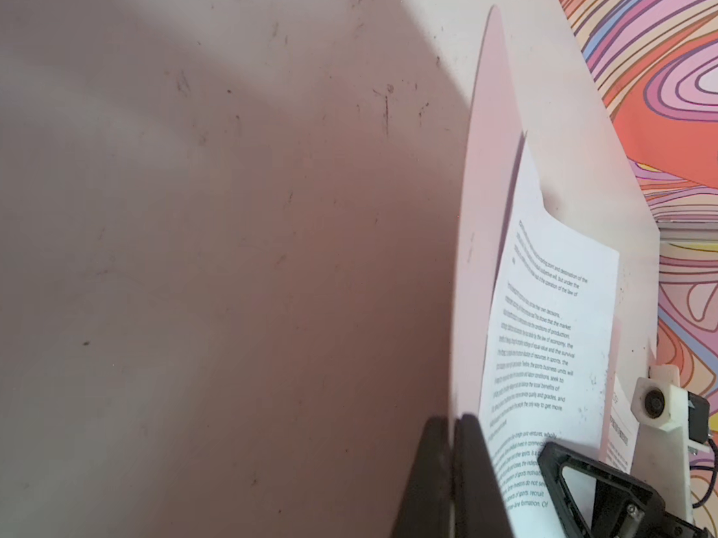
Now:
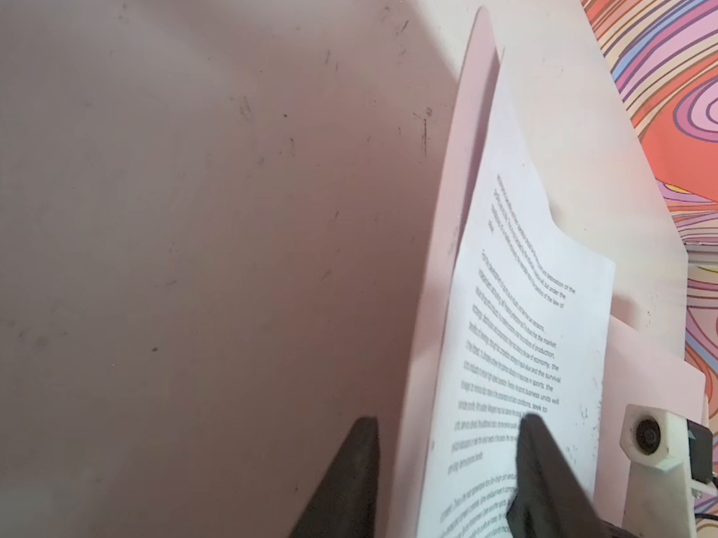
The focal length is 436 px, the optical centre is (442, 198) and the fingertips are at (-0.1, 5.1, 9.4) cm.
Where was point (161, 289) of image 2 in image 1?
[94, 280]
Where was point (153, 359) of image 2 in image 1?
[85, 357]
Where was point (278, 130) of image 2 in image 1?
[221, 107]
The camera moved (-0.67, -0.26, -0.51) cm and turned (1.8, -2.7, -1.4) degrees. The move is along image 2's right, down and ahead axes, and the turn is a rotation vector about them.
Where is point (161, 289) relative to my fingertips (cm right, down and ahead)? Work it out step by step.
In image 1: (94, 280)
Lens distortion: small
Without the rotation = (94, 280) rotated by (-1.8, 2.7, 1.4) degrees = (123, 283)
Parallax in x = 123 - 161 = -38 px
Pixels from centre = 123 - 442 = -319 px
Depth = (focal length × move right - pixels from centre × move ahead) / parallax = (436 × (-0.67) - (-319) × (-0.51)) / (-38) = (-292.12 - 162.69) / (-38) = -454.81 / (-38) = 12.0 cm
Right of the camera = (x - centre x) × depth / focal length = (161 - 442) × 12.0 / 436 = -7.7 cm
Down from the camera = (y - centre y) × depth / focal length = (289 - 198) × 12.0 / 436 = 2.5 cm
Offset = (right, down, depth) - fingertips = (-7.7, 2.5, 12.0) - (-0.1, 5.1, 9.4) = (-7.6, -2.6, 2.6) cm
Would the fingertips close on that exact spot? no
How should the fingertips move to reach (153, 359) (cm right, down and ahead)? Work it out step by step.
In image 1: (85, 357)
Lens distortion: small
Without the rotation = (85, 357) rotated by (-1.8, 2.7, 1.4) degrees = (110, 358)
Parallax in x = 110 - 153 = -43 px
Pixels from centre = 110 - 442 = -332 px
Depth = (focal length × move right - pixels from centre × move ahead) / parallax = (436 × (-0.67) - (-332) × (-0.51)) / (-43) = (-292.12 - 169.32) / (-43) = -461.44 / (-43) = 10.7 cm
Right of the camera ≈ -7.1 cm
Down from the camera ≈ 3.7 cm
Offset = (right, down, depth) - fingertips = (-7.1, 3.7, 10.7) - (-0.1, 5.1, 9.4) = (-7.0, -1.4, 1.3) cm
Would the fingertips close on that exact spot? no
